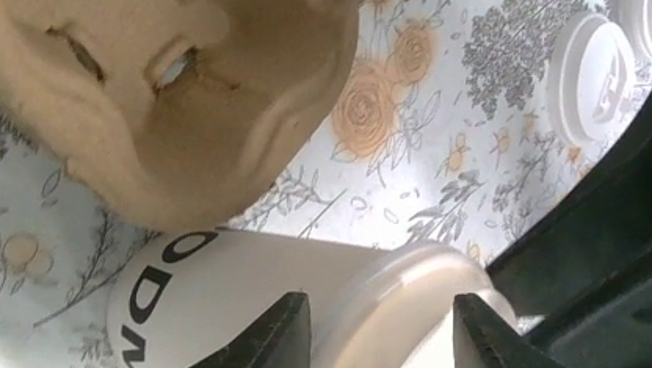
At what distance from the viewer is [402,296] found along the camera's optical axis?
154 mm

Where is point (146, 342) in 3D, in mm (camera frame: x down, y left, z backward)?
(49, 55, -214)

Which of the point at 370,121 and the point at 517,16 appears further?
the point at 517,16

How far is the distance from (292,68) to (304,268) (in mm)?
72

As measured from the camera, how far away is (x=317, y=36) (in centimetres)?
22.4

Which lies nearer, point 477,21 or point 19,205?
point 19,205

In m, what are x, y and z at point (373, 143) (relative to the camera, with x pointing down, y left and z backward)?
(-0.019, -0.023, -0.313)

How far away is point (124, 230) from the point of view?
235mm

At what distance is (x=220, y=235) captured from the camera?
223 mm

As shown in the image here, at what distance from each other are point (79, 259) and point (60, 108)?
0.077 metres

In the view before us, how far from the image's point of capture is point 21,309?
0.706 ft

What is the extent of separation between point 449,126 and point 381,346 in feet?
0.722

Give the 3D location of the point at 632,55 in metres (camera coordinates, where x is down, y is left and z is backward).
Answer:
(-0.089, -0.211, -0.447)

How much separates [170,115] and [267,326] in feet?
0.388

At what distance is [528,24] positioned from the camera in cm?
39.1

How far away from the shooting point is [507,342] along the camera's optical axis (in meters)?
0.106

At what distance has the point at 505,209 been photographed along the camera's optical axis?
0.403 meters

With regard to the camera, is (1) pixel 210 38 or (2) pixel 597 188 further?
(1) pixel 210 38

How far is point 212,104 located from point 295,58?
3.1cm

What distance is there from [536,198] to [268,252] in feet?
0.904

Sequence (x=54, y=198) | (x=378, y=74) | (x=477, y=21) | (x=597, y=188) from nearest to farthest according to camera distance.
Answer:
(x=597, y=188)
(x=54, y=198)
(x=378, y=74)
(x=477, y=21)

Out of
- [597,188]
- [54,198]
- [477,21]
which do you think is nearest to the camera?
[597,188]

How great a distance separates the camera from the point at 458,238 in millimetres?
372
